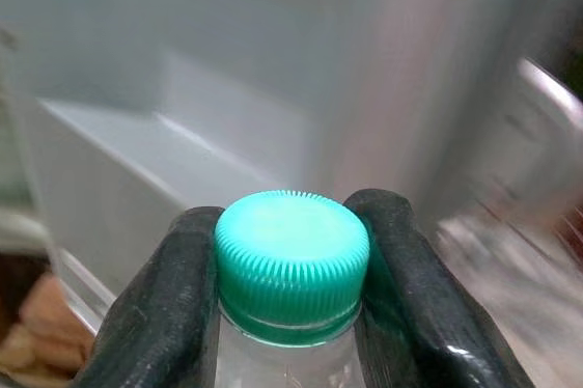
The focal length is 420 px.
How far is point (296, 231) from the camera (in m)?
0.08
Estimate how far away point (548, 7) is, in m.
0.18
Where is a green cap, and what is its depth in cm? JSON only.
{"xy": [290, 247], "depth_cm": 7.4}
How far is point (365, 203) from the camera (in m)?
0.09
